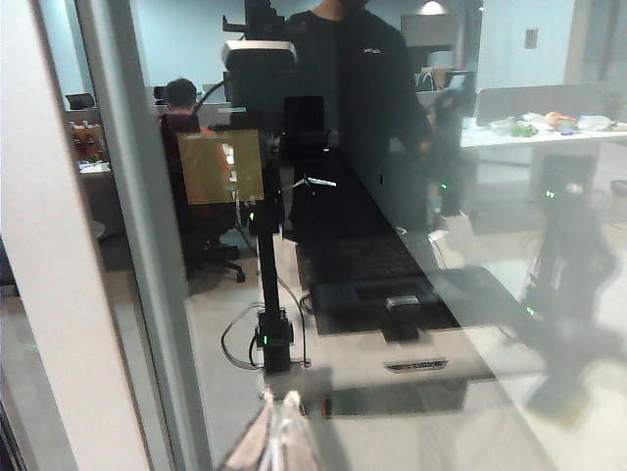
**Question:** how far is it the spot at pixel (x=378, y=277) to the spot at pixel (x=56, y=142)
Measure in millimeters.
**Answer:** 1166

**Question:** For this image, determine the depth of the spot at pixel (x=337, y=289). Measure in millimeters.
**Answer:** 1268

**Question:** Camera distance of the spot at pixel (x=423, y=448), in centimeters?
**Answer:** 83.2

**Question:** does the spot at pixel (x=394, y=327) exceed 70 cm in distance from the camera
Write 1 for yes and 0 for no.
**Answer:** 1

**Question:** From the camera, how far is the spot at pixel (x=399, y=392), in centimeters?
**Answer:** 95.6

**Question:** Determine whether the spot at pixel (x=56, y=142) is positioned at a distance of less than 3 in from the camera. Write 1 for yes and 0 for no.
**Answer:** 0

